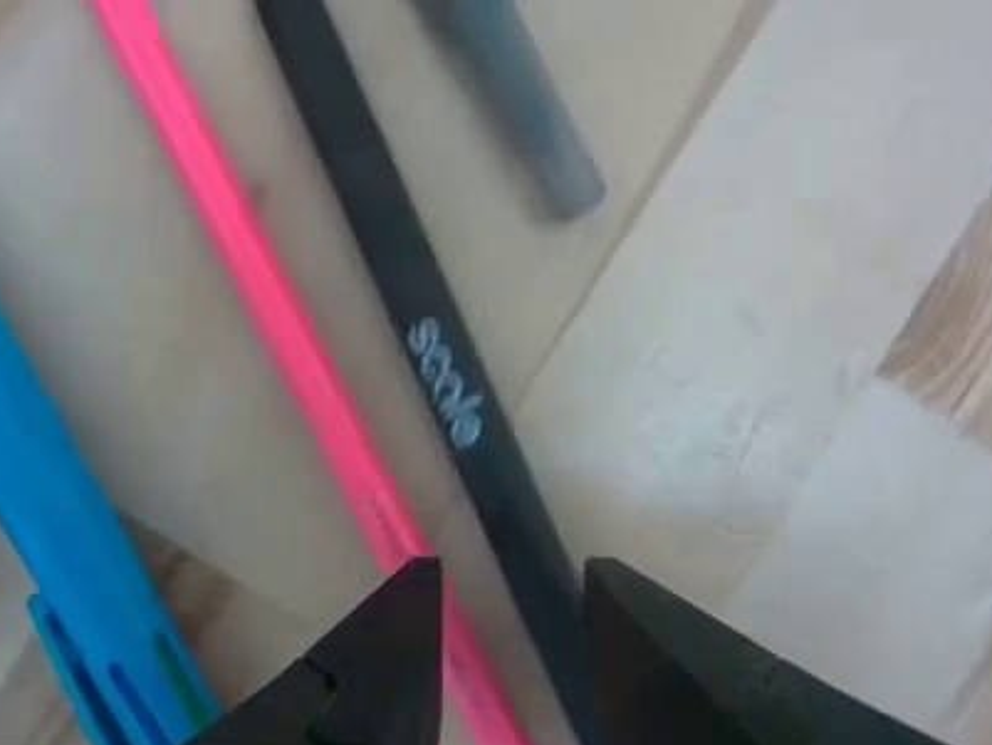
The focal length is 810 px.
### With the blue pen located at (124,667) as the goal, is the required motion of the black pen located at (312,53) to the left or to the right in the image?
left

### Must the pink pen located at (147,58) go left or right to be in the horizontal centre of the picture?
right

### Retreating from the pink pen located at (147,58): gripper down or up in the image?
down

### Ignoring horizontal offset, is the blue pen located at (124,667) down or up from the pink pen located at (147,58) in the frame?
down

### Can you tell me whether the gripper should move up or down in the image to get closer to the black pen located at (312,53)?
up

